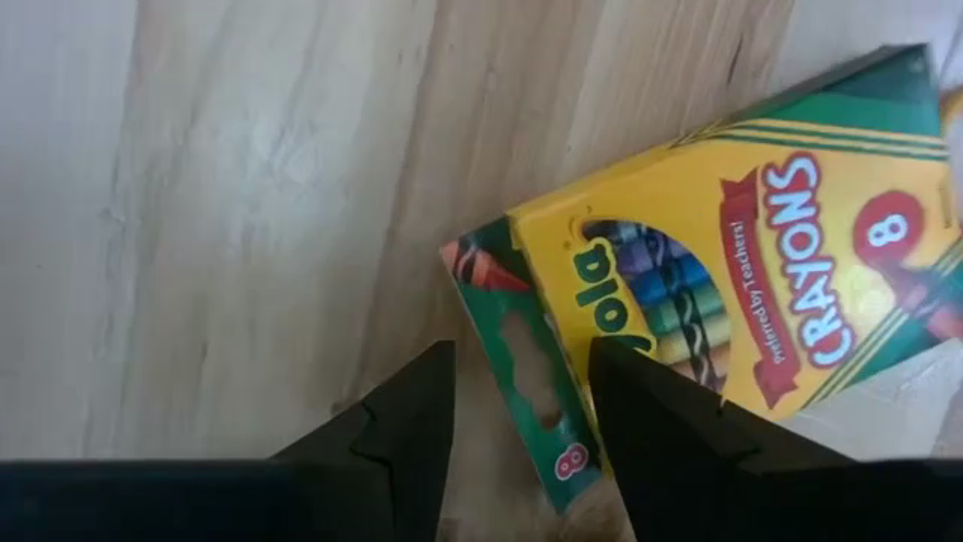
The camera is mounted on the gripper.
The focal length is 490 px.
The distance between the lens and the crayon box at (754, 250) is 10 cm.
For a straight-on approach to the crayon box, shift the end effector 5 cm right and 3 cm up.
